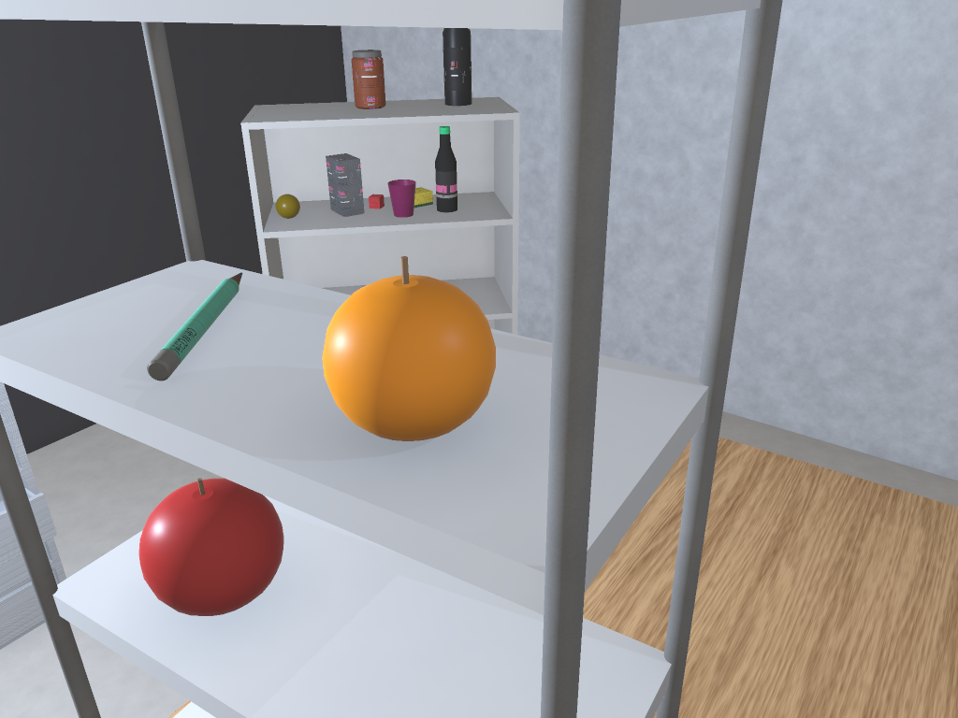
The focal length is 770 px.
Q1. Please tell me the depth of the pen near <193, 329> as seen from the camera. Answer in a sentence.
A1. It's 15.2 inches away.

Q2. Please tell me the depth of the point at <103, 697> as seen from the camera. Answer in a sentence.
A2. It's 68.6 inches away.

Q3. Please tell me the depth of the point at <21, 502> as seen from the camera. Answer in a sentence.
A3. It's 17.5 inches away.

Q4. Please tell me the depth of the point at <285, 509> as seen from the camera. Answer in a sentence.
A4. It's 21.7 inches away.

